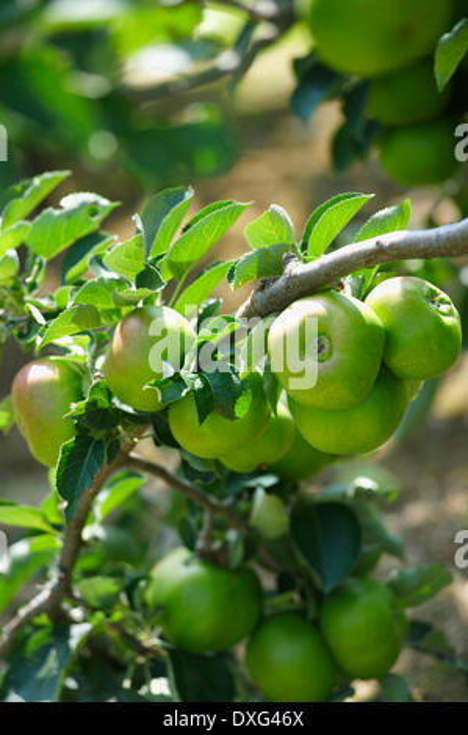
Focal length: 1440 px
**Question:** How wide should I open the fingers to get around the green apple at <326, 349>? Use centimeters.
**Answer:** approximately 6.7 cm

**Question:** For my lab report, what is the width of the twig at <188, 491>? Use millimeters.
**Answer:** approximately 9 mm

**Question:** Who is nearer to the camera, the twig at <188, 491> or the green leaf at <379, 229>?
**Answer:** the green leaf

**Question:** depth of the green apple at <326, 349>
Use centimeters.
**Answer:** approximately 83.6 cm

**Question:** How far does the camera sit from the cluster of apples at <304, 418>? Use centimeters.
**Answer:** approximately 87.9 cm

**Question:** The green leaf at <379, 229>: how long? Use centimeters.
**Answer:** approximately 6.3 cm

